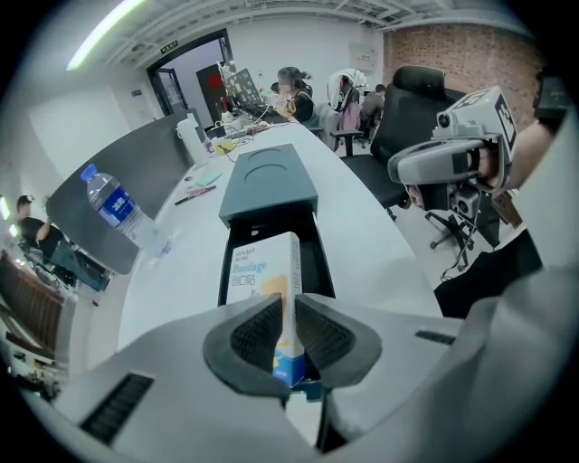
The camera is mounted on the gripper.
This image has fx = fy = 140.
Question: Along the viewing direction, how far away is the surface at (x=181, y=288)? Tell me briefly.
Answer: The camera sees the surface at (x=181, y=288) at a depth of 7.7 inches.

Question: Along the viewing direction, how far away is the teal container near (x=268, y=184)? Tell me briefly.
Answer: The camera sees the teal container near (x=268, y=184) at a depth of 8.6 inches.

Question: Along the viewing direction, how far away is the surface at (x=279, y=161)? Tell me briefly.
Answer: The camera sees the surface at (x=279, y=161) at a depth of 10.6 inches.

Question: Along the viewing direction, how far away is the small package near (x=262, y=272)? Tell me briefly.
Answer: The camera sees the small package near (x=262, y=272) at a depth of 5.0 inches.

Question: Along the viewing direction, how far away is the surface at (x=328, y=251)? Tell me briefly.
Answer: The camera sees the surface at (x=328, y=251) at a depth of 8.2 inches.

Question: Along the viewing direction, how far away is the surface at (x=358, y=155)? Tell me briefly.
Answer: The camera sees the surface at (x=358, y=155) at a depth of 35.4 inches.

